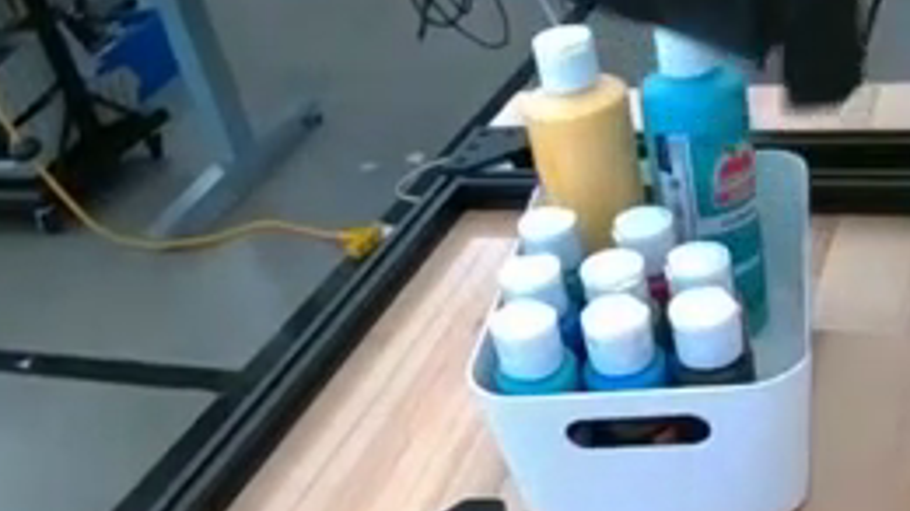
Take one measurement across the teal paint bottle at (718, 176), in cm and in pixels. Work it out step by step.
True span ≈ 4.0 cm
Endpoints: (659, 183), (753, 173)
Span in pixels = √((753 - 659)² + (183 - 173)²) = 95 px
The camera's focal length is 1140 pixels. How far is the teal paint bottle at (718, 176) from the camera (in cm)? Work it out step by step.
Distance = focal length × true span / span in pixels = 1140 × 4.0 / 95 = 48.0 cm
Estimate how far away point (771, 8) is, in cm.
37.8
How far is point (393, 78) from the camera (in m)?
3.300
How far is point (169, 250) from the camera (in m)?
2.637
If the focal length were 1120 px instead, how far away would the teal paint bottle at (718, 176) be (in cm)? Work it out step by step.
Distance = focal length × true span / span in pixels = 1120 × 4.0 / 95 = 47.2 cm
